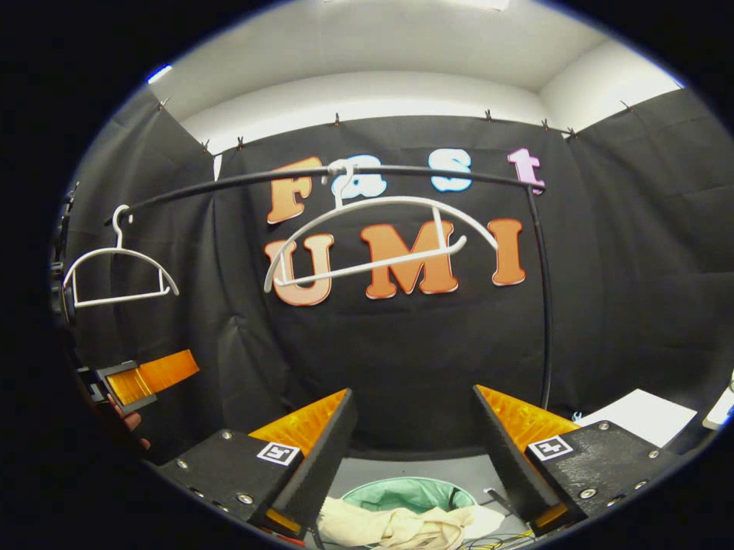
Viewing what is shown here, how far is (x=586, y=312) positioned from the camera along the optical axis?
85.4 centimetres

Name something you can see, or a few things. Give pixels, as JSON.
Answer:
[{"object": "white sheet", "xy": [636, 416]}]

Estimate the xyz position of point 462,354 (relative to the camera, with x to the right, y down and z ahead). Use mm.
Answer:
(417, 403, 969)

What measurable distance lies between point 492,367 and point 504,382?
130 mm

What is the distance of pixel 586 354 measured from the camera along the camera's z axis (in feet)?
2.788

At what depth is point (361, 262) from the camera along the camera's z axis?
1.032 meters

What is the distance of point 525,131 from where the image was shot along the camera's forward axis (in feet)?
2.941

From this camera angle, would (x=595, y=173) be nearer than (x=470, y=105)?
Yes

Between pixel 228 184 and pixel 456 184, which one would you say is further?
pixel 456 184

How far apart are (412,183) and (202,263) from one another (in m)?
1.052

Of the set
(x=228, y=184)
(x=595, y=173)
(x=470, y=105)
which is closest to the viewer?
(x=228, y=184)

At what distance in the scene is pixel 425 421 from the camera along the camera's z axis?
102.4 cm

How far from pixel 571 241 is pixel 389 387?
4.010 ft

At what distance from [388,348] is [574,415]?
129.2 cm

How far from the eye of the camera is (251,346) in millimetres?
1116

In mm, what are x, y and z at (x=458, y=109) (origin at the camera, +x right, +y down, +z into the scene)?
(503, -1184, 1105)

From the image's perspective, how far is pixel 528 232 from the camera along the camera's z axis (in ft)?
3.002

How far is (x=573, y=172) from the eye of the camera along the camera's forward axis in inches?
33.87
